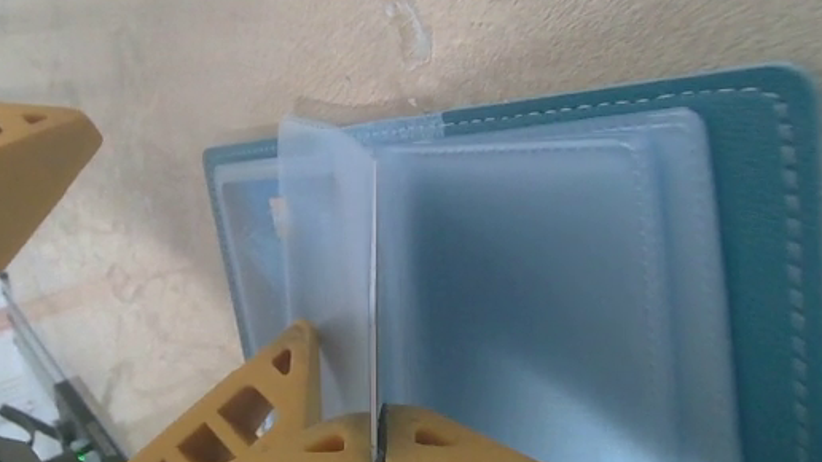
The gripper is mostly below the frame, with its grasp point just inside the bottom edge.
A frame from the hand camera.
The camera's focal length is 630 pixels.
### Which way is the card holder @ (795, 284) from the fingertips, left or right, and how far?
4.9 cm to the right

